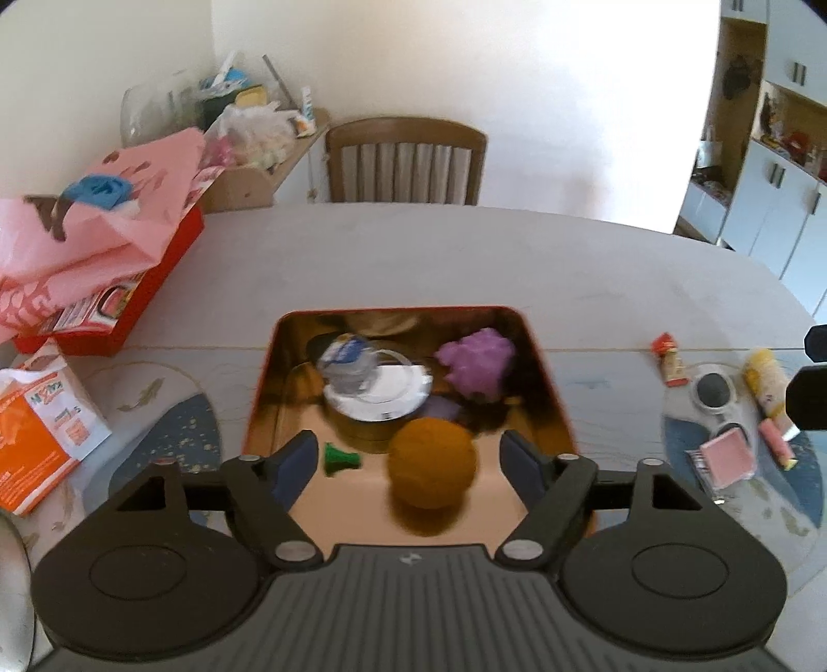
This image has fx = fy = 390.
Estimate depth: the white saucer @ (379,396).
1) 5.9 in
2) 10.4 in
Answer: 2)
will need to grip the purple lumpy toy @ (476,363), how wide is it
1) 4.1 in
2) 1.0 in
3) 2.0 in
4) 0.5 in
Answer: 3)
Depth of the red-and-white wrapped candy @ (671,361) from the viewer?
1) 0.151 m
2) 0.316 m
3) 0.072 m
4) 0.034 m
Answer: 2)
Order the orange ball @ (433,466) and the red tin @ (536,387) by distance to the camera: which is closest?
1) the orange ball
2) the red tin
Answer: 1)
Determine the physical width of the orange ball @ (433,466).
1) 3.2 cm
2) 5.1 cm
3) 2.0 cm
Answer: 2)
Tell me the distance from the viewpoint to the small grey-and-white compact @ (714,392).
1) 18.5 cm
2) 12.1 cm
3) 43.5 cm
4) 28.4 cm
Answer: 4)
